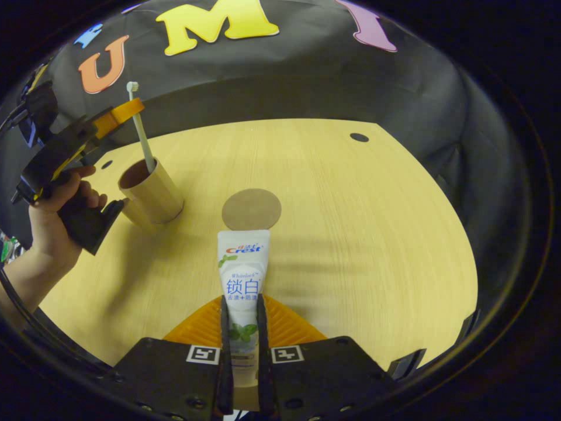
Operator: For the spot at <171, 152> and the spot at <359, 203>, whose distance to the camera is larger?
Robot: spot at <171, 152>
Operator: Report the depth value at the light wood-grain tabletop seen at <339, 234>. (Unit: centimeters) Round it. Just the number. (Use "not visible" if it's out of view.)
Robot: 27
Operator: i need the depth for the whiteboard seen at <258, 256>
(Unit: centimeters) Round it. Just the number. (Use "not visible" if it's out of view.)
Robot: not visible
